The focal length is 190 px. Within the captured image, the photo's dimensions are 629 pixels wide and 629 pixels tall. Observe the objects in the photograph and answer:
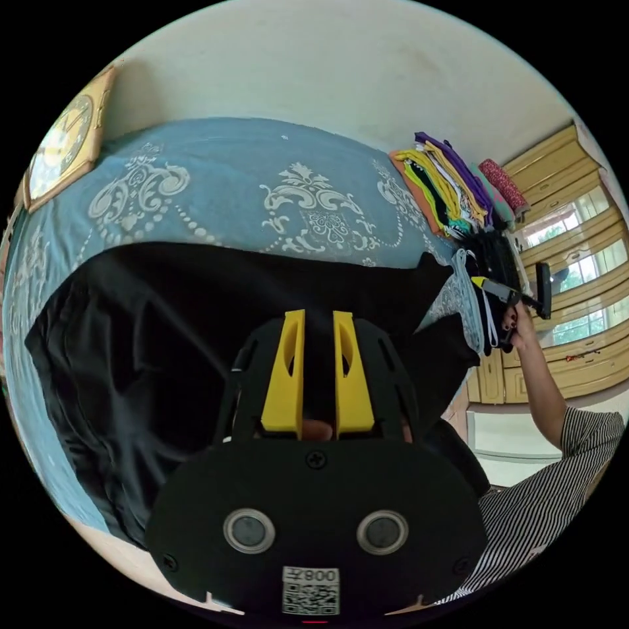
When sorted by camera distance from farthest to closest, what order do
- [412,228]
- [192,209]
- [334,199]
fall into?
1. [412,228]
2. [334,199]
3. [192,209]

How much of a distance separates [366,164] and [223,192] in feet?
2.031

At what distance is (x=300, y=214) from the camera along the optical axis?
41.1 centimetres

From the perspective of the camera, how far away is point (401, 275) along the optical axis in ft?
1.564

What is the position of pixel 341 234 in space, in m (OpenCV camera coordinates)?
(0.070, -0.205, 0.446)

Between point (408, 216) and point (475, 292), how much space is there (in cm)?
41.5

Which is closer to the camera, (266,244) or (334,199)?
(266,244)

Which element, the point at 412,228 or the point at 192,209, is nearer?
the point at 192,209

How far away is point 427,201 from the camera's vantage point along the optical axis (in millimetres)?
654

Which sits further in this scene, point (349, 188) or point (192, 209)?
point (349, 188)

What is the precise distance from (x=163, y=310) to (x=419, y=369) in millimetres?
570

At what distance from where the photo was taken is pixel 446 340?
0.502m

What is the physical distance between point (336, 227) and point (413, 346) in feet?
1.195

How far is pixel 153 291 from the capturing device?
0.243 meters

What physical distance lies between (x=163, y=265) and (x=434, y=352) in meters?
0.681

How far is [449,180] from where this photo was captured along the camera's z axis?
0.528 meters

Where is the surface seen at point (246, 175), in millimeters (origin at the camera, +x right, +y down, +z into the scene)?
(-171, -353, 375)

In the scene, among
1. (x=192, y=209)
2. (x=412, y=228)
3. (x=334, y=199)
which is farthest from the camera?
(x=412, y=228)

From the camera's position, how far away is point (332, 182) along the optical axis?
0.489 metres

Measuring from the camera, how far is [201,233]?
1.004 ft

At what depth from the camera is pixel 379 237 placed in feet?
1.660

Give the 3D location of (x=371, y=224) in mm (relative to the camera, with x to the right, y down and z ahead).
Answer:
(171, -272, 508)

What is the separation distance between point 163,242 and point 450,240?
1086mm
